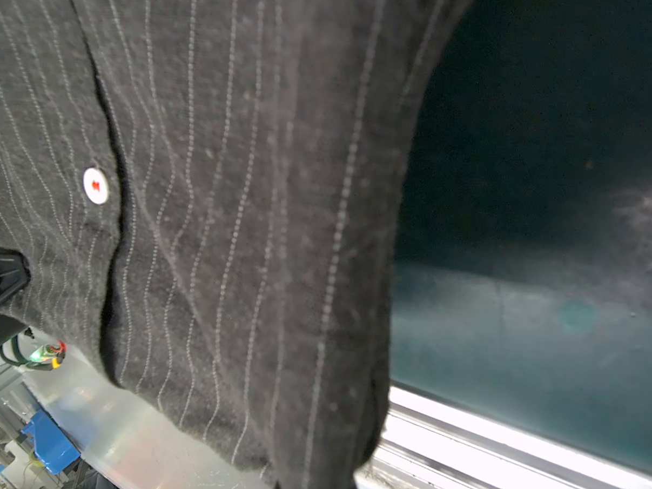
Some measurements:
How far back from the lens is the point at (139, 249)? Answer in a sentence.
The distance between the lens and the point at (139, 249) is 5.6in.
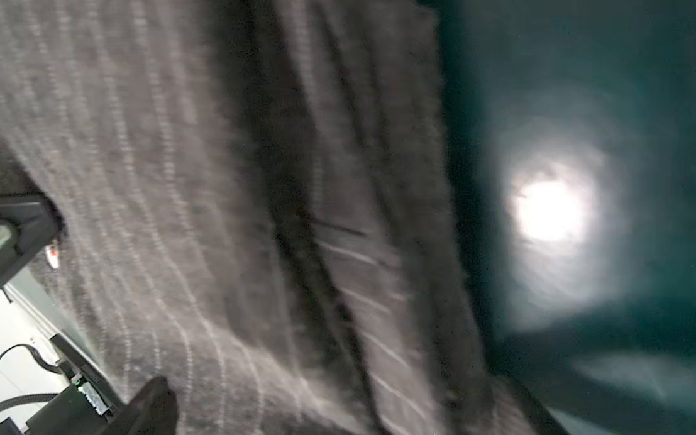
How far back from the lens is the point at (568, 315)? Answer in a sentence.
The distance between the lens and the point at (568, 315) is 3.4in.
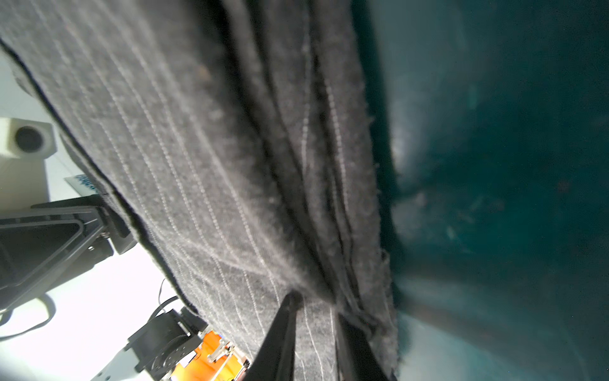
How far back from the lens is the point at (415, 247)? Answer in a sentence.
The distance between the lens and the point at (415, 247) is 2.3in.
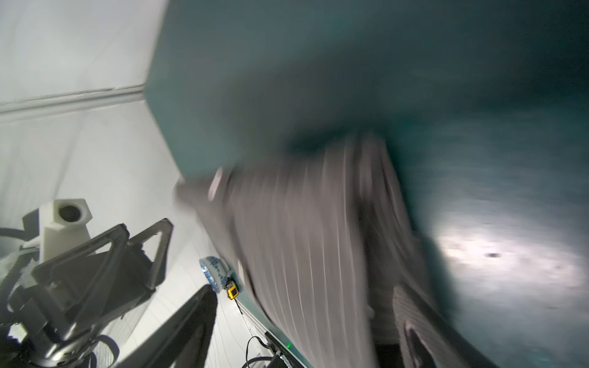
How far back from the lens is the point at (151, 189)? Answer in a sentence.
The distance between the lens and the point at (151, 189) is 25.1in.
